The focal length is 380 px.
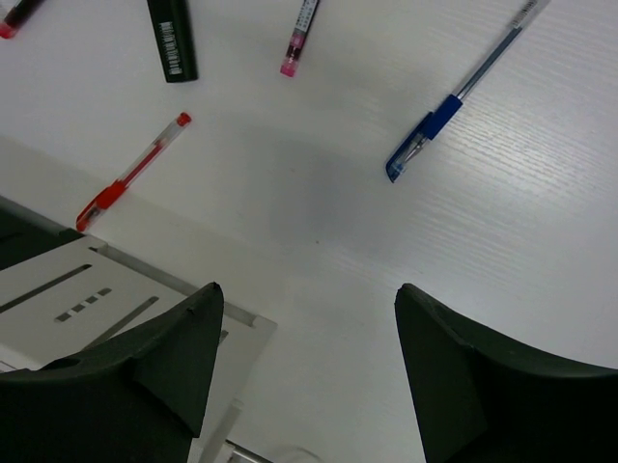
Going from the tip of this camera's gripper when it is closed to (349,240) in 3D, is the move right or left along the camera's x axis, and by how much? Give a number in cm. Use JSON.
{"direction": "right", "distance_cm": 2.8}

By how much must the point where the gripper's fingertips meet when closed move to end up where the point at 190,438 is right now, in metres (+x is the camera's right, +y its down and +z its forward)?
(-0.034, 0.038, -0.039)

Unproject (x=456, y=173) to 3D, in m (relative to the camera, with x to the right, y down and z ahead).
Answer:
(0.094, -0.042, 0.255)

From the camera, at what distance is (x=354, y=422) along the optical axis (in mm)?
340

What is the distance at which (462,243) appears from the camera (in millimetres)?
269

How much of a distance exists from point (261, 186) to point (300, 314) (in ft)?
0.363

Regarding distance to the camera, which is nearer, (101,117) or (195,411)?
(195,411)

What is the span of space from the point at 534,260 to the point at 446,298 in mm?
65

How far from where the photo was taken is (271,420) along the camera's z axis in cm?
36.0

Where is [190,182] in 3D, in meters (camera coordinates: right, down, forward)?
(-0.099, -0.042, 0.300)

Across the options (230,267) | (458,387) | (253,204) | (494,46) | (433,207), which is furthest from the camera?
(230,267)

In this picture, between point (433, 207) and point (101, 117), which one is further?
point (101, 117)

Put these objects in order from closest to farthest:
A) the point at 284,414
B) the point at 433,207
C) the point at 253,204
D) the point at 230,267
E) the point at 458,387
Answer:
the point at 458,387, the point at 433,207, the point at 253,204, the point at 230,267, the point at 284,414

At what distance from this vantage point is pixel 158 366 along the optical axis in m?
0.087

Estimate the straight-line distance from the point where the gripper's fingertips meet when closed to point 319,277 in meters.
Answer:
0.154

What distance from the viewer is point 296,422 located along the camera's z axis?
0.354m

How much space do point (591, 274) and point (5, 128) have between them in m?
0.475

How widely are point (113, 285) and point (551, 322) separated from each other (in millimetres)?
329

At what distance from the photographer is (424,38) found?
0.234 metres

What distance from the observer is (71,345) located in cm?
23.2

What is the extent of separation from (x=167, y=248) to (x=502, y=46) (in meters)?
0.286

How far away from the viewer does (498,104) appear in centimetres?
23.6

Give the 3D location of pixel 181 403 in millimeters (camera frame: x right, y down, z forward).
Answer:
(-36, 45, 101)

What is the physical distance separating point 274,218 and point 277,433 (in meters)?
0.216

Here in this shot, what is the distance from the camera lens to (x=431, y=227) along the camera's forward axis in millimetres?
270

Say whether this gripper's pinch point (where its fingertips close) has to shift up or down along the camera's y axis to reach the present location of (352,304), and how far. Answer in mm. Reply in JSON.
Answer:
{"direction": "down", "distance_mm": 33}

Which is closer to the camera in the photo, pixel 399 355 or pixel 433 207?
pixel 433 207
